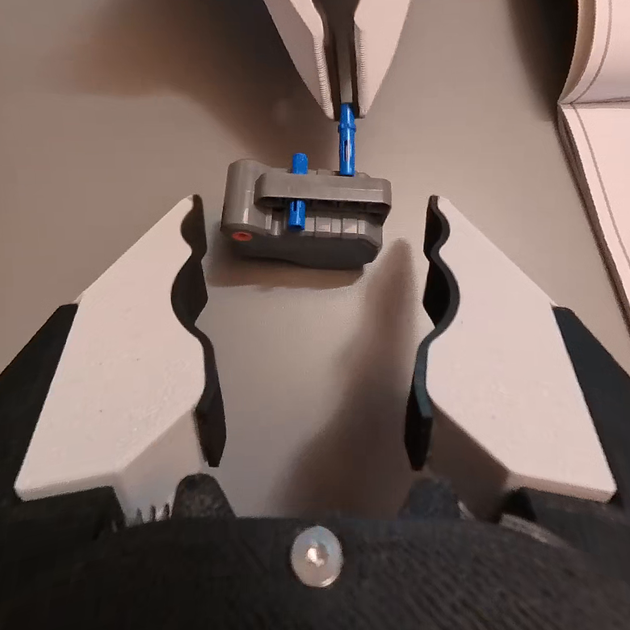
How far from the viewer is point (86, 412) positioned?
0.073 meters

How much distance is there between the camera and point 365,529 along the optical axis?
5.7cm

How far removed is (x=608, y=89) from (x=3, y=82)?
244 millimetres

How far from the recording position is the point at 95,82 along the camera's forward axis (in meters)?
0.174

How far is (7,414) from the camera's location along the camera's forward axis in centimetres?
7.2

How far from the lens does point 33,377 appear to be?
0.077 m

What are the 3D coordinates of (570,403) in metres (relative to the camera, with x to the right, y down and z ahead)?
(0.040, 0.012, 0.074)

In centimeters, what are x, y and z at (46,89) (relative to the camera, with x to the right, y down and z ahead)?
(-10.9, -9.3, 17.2)

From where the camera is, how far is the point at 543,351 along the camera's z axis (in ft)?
0.270

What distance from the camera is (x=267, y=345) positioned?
0.516 feet

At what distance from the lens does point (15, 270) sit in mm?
157

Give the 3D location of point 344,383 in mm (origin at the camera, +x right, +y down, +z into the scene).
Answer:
(10, 20, 156)

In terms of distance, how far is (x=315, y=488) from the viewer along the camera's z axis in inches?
5.88
